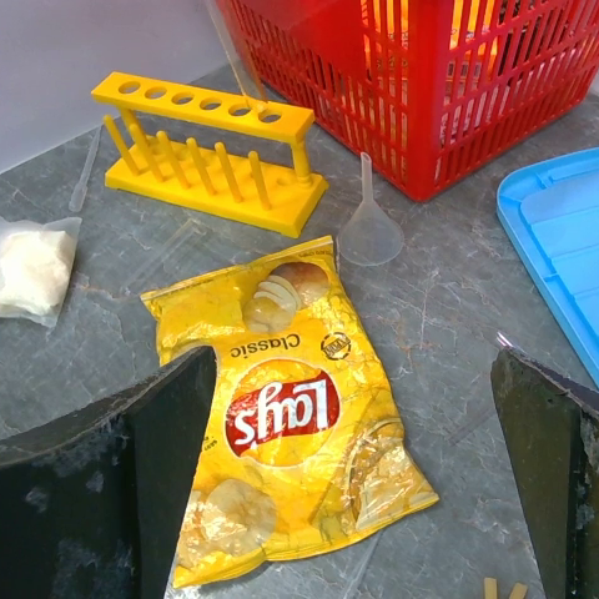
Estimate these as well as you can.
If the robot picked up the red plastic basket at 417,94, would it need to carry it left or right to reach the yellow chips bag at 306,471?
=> Left
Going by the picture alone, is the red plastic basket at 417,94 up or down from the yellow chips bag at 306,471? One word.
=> Up
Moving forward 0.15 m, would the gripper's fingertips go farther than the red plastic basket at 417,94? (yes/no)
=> No
